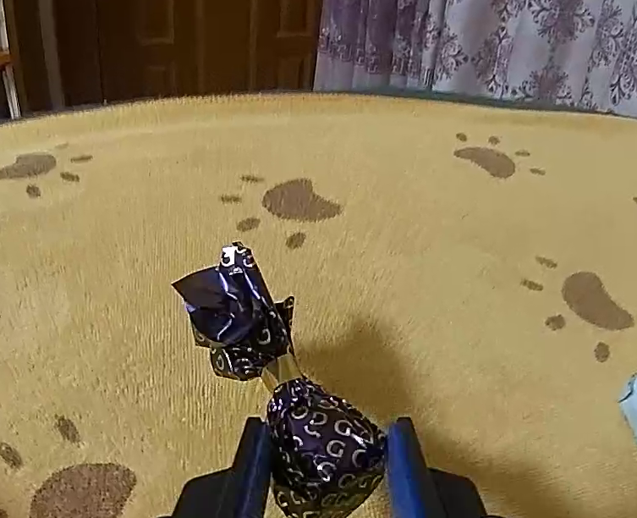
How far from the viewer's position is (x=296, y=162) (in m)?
0.317

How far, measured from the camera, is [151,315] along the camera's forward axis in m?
0.211

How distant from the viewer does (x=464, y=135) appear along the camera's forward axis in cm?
37.1

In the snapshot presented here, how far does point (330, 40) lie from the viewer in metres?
1.313

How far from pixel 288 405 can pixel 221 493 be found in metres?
0.045

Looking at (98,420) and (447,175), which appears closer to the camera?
(98,420)

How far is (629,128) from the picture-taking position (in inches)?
16.74

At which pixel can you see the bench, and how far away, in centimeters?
(499, 275), 25.0 centimeters

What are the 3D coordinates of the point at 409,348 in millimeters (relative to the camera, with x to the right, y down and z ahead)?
(37, 36, 209)

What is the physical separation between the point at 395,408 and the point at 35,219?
20.7 centimetres

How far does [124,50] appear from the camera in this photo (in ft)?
4.590

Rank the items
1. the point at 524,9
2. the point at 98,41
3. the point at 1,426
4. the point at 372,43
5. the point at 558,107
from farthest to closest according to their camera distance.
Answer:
the point at 98,41 → the point at 372,43 → the point at 524,9 → the point at 558,107 → the point at 1,426

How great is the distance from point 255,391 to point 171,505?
0.054 metres

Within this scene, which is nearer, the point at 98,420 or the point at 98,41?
the point at 98,420

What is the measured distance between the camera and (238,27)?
1.449 m

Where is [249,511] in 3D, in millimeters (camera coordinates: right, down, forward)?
(-12, 44, 84)

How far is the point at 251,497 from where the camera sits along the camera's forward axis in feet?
0.288

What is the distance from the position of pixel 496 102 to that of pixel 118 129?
0.320m
